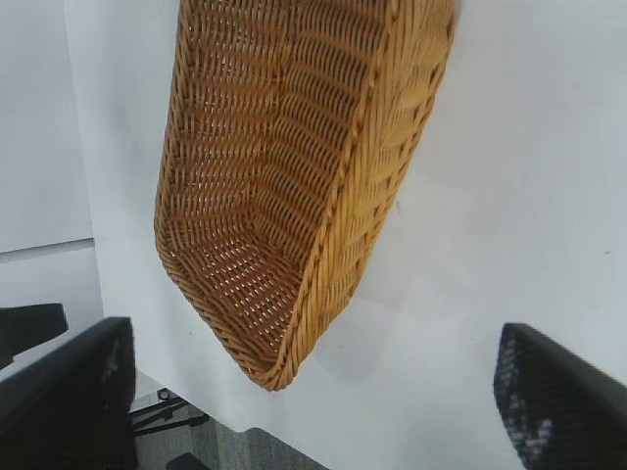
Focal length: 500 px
In this picture, how far from the camera is point x=59, y=173 in centimetres? Round it. Digits only. Answer: 85
How far is point x=267, y=399 from point x=546, y=357 in centimetres? Round it. Digits only. Answer: 43
What's the z-distance of point x=546, y=357 from the camera in centimetres? Round it. Digits only. Answer: 10
I'd like to know the distance between point x=30, y=253 and point x=551, y=174. I need it in centimetres. Round it. Digits only. Answer: 86
Say which is more distant from the camera: point x=78, y=246 or point x=267, y=399. Answer: point x=78, y=246
Tell me the distance between the camera and point x=551, y=174. I need it in centimetres. Round it. Digits only. Answer: 25
Depth estimate for point x=30, y=253, please. I need it in centimetres. Round it. Digits only. Answer: 87
